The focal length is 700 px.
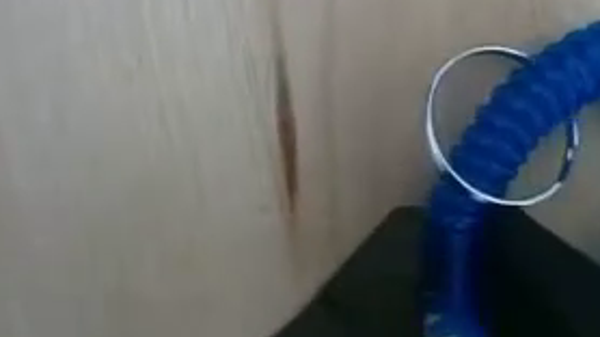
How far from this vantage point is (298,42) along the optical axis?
0.342 ft

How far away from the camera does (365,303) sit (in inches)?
2.87

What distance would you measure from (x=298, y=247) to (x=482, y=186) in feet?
0.099

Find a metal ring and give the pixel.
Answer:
(430, 122)

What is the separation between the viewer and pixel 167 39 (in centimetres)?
10.7

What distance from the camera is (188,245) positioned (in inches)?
4.41

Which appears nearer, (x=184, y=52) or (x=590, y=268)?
(x=590, y=268)

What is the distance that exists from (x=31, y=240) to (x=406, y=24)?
0.067m

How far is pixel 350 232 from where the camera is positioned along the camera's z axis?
0.355 feet

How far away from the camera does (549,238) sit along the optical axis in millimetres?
90

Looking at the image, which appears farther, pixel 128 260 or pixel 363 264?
pixel 128 260

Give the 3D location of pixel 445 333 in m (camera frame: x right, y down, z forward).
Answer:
(0.022, 0.024, 0.104)

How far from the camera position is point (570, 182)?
0.334ft

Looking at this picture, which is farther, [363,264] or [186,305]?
[186,305]

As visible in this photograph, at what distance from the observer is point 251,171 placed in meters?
0.109

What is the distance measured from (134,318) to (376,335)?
6.0 centimetres

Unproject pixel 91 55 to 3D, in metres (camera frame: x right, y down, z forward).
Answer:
(-0.031, -0.017, 0.109)
